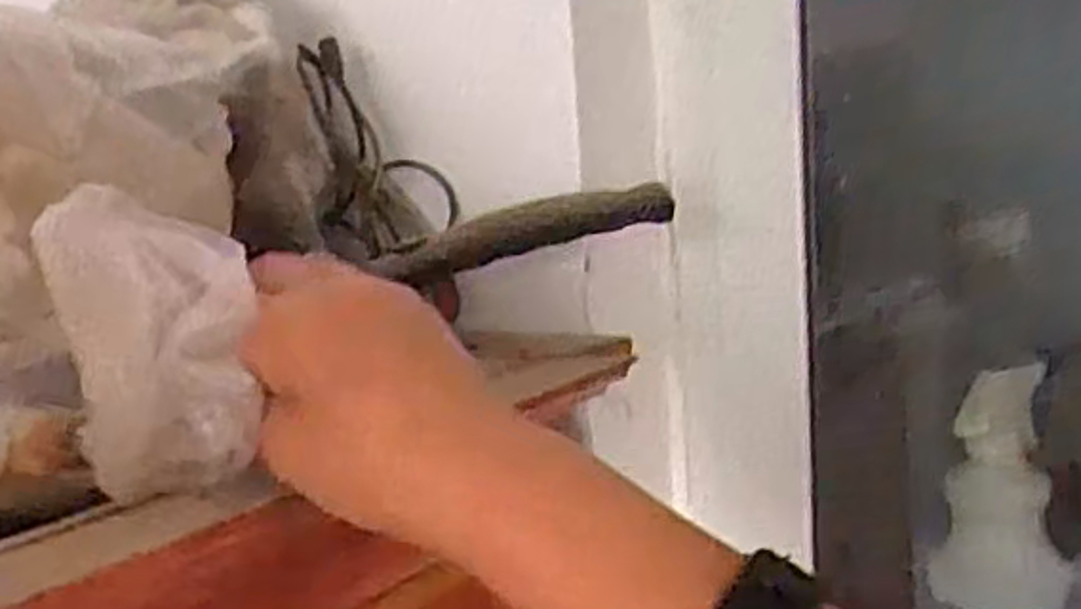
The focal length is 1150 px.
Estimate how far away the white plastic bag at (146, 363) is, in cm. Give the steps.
Edge pixels: (101, 184), (177, 491)
Physical span ≈ 10.1 cm
Span in the image = √((177 − 101)² + (491 − 184)²) = 316 px
Distance from the camera = focal length × physical span / span in the image = 1150 × 10.1 / 316 = 36.8 cm
